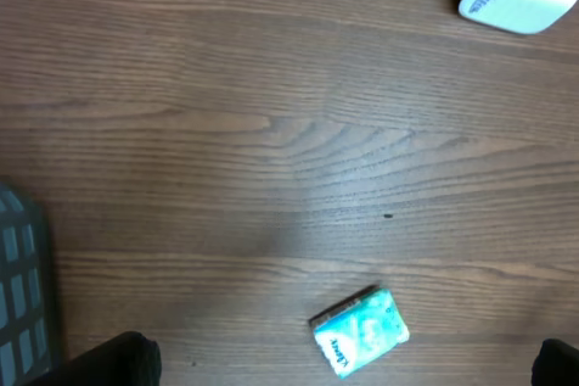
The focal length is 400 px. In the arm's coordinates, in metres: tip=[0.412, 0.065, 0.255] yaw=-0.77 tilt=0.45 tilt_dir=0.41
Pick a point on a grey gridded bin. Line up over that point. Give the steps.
Grey gridded bin: pixel (4, 306)
Where the gripper would land: (286, 242)
Gap right in the image ≈ -0.171 m
Gap up in the image ≈ -0.028 m
Image right, in the arm's axes = (cos(yaw), sin(yaw)) = (cos(-0.77), sin(-0.77)) = (0.718, -0.696)
Image up, in the arm's axes = (-sin(yaw), cos(yaw)) = (0.696, 0.718)
Move = gap right × image right + gap up × image up = -0.171 × (0.718, -0.696) + (-0.028) × (0.696, 0.718) = (-0.142, 0.099) m
Goal = tip + move = (0.412, 0.065) + (-0.142, 0.099) = (0.270, 0.164) m
Length of the move = √((-0.142)² + 0.099²) = 0.173 m
Already lined up (within 0.02 m)? 0.173 ≥ 0.02, so no
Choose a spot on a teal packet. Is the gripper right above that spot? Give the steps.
Teal packet: pixel (360, 329)
Where the gripper would land: (286, 242)
Gap right in the image ≈ 0.063 m
Gap up in the image ≈ -0.072 m
Image right, in the arm's axes = (cos(yaw), sin(yaw)) = (cos(-0.77), sin(-0.77)) = (0.718, -0.696)
Image up, in the arm's axes = (-sin(yaw), cos(yaw)) = (0.696, 0.718)
Move = gap right × image right + gap up × image up = 0.063 × (0.718, -0.696) + (-0.072) × (0.696, 0.718) = (-0.005, -0.096) m
Goal = tip + move = (0.412, 0.065) + (-0.005, -0.096) = (0.407, -0.031) m
Length of the move = √((-0.005)² + (-0.096)²) = 0.096 m
Lined up (within 0.02 m)? 0.096 ≥ 0.02, so no
